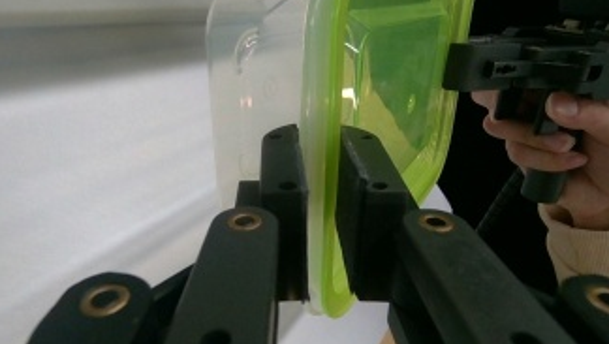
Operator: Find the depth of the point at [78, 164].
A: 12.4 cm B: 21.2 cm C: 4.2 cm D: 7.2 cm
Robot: B: 21.2 cm
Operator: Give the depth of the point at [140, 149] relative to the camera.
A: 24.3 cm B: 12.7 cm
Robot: A: 24.3 cm
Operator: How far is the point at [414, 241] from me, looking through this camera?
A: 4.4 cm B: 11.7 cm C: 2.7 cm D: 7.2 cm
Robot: D: 7.2 cm
